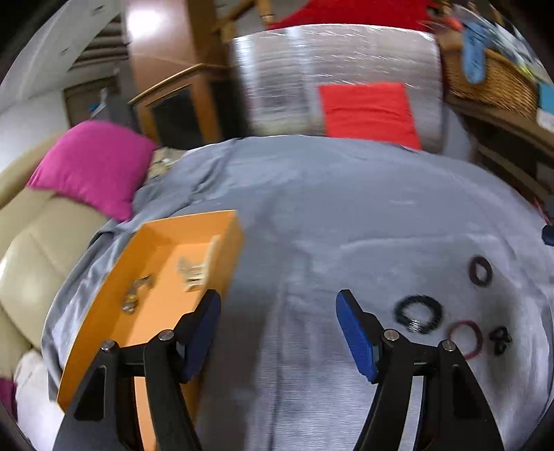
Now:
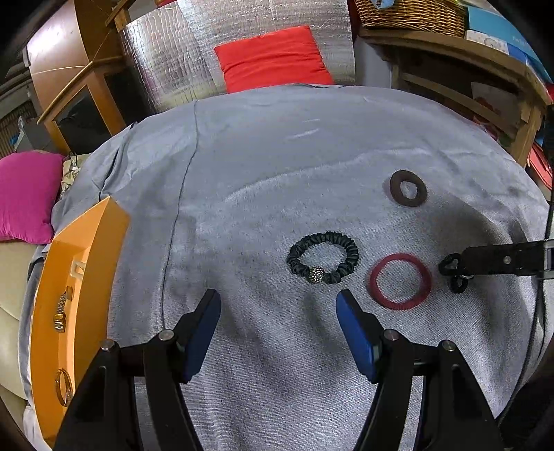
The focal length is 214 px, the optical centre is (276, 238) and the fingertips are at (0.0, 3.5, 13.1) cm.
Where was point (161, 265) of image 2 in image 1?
[278, 290]
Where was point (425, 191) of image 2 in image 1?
[491, 275]
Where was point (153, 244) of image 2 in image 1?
[269, 267]
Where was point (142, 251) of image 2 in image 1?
[258, 271]
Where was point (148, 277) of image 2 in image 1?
[267, 297]
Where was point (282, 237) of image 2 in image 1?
[389, 292]
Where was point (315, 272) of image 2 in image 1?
[412, 324]
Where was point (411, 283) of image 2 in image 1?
[471, 343]
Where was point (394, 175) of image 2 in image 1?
[472, 258]
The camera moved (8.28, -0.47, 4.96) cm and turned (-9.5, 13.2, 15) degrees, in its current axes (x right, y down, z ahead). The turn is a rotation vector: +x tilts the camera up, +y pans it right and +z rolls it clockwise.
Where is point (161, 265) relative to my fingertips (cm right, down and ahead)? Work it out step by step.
Same point in image 1: (278, 290)
Lens distortion: too large to triangulate
Estimated depth ≈ 21.4 cm
Right of the camera ≈ -13.0 cm
Down from the camera ≈ 3.1 cm
From the fingertips = (right, down, depth) − fingertips = (-13.0, 3.1, 21.4) − (0.0, 3.5, 13.1) = (-13.0, -0.4, 8.3) cm
Would closing now pinch that exact spot? no
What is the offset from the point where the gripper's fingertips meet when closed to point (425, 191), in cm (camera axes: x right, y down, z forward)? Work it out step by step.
Same point in image 1: (491, 275)
Lens distortion: too large to triangulate
Estimated depth ≈ 18.9 cm
Right of the camera ≈ 16.4 cm
Down from the camera ≈ -5.1 cm
From the fingertips = (right, down, depth) − fingertips = (16.4, -5.1, 18.9) − (0.0, 3.5, 13.1) = (16.4, -8.6, 5.8) cm
Would closing now pinch that exact spot? no
